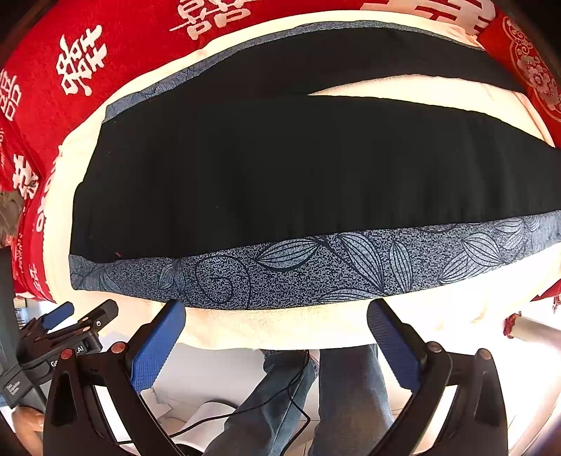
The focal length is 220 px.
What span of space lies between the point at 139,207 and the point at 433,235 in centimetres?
27.3

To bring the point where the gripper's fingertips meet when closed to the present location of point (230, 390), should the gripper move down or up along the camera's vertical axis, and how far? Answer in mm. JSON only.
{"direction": "down", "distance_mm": 504}

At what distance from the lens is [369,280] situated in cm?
14.4

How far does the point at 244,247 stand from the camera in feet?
0.55

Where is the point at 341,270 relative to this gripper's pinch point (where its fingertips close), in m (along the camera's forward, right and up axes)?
(0.021, 0.047, 0.014)

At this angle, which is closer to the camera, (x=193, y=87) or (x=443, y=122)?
(x=443, y=122)

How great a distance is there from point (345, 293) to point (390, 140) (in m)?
0.13

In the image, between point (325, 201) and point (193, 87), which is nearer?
point (325, 201)

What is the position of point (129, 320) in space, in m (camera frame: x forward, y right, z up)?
(0.220, -0.191, -0.107)

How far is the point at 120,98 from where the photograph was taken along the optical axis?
289 millimetres

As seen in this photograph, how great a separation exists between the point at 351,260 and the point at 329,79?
187 mm

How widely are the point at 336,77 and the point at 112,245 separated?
307 mm

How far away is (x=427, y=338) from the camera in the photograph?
0.15m

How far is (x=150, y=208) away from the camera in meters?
0.19

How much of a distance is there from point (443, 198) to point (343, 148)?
0.312 feet

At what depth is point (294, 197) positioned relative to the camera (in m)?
0.16

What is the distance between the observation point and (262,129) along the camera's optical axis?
181mm

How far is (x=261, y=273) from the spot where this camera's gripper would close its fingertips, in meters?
0.04

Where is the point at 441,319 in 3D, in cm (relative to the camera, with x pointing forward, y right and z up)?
(14.1, 14.9, -7.2)

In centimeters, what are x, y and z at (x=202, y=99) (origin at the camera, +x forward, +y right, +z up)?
(21.8, -9.1, 17.5)

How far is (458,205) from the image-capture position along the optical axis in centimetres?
12.9

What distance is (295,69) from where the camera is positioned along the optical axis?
187mm

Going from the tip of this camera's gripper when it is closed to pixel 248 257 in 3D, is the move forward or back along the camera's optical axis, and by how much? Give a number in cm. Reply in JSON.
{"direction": "forward", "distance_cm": 3.7}

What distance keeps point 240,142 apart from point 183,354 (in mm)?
782
